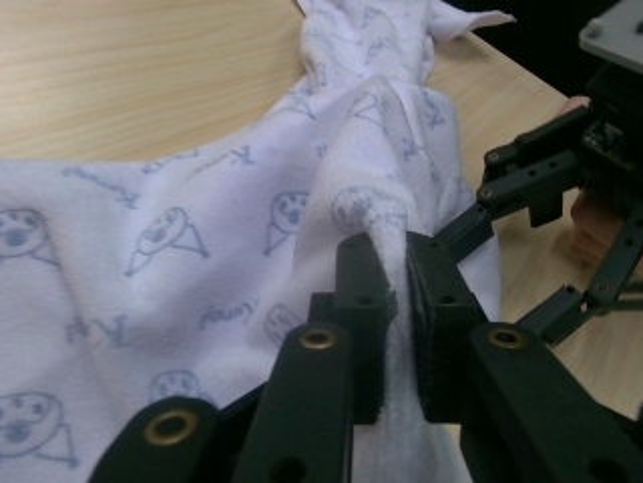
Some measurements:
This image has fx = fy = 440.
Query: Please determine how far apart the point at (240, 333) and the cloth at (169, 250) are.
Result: approx. 41 millimeters
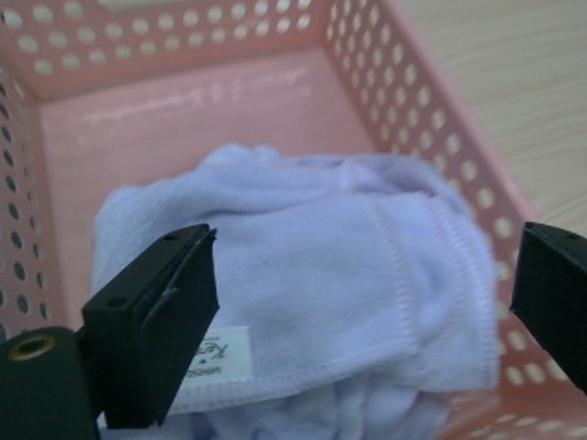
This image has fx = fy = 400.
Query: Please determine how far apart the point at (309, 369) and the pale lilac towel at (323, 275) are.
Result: approx. 37 millimeters
